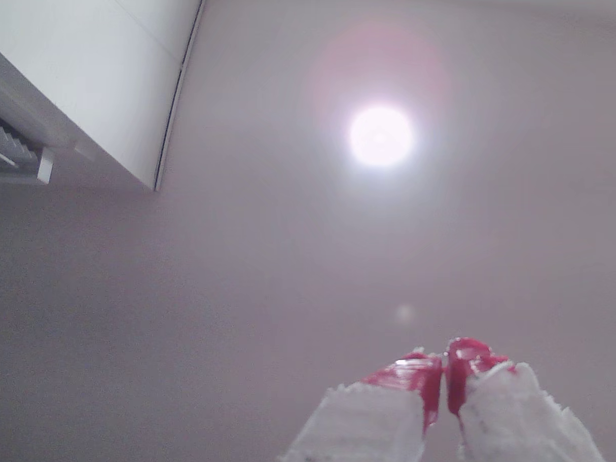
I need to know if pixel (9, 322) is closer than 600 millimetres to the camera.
no
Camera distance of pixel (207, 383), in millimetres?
Estimated at 1306 millimetres.
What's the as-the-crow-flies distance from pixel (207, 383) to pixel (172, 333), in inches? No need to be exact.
About 5 inches apart.
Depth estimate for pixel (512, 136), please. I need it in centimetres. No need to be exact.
Somewhere near 137 centimetres.
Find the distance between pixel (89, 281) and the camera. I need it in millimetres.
1399 millimetres from the camera.
